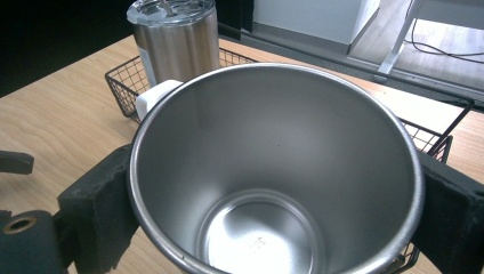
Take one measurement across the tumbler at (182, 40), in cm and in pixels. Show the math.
True size ≈ 8.0 cm
Opposite edges: (137, 43), (217, 39)
Size in the image = √((217 - 137)² + (43 - 39)²) = 80 px
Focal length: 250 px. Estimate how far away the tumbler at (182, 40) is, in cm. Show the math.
Distance = focal length · true size / size in the image = 250 · 8.0 / 80 = 25.0 cm
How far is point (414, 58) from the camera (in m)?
1.663
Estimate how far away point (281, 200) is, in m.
0.119
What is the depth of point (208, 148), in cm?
10.2
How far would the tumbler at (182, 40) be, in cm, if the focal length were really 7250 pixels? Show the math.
Distance = focal length · true size / size in the image = 7250 · 8.0 / 80 = 725.0 cm
